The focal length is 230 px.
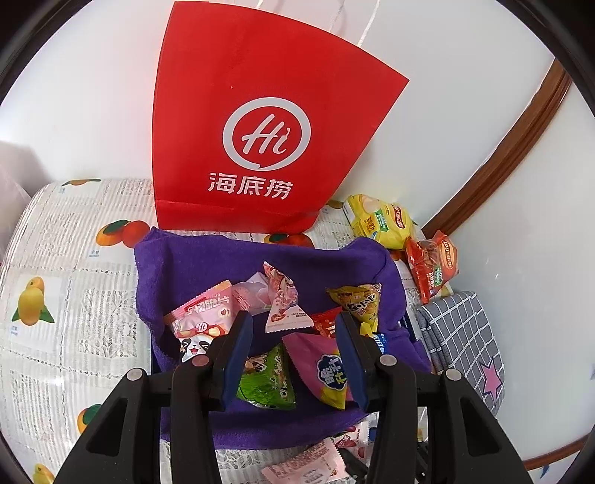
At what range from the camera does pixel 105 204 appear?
0.25m

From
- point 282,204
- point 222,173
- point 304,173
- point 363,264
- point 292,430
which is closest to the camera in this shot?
point 292,430

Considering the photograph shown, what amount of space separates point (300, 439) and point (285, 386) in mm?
58

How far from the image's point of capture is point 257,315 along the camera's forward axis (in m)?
0.25

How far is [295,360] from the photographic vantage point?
21.6 centimetres

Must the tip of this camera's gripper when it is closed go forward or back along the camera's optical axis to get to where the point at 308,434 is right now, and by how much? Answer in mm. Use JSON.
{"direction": "forward", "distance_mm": 36}

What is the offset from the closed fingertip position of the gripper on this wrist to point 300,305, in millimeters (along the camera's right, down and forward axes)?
(9, 25, 151)

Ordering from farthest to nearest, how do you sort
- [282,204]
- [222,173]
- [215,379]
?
1. [282,204]
2. [222,173]
3. [215,379]

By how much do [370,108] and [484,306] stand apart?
61.0 centimetres

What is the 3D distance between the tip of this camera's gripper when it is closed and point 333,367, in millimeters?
101

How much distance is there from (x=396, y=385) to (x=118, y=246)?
313 mm

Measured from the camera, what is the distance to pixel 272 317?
0.634ft

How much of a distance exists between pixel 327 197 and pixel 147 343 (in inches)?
10.88

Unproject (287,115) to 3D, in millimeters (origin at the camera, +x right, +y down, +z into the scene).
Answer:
(-6, -130, 178)

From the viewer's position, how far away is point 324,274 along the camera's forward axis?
0.32 metres

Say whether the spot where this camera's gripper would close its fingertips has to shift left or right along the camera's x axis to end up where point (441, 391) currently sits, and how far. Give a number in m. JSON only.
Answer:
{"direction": "right", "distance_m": 0.053}

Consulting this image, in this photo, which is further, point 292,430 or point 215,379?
point 292,430

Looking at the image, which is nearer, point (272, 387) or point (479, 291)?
point (272, 387)

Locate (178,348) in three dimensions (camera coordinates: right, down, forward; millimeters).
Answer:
(-109, 86, 186)

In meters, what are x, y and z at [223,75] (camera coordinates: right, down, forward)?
(-0.056, -0.146, 0.132)

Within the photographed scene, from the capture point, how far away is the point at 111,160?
0.839 feet

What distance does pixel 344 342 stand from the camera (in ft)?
0.32

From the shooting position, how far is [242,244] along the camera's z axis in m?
0.26

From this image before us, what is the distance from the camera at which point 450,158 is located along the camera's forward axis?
1.317 ft

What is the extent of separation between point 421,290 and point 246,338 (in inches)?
14.96

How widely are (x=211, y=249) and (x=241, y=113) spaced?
0.15 meters

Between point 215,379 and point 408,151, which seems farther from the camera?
point 408,151
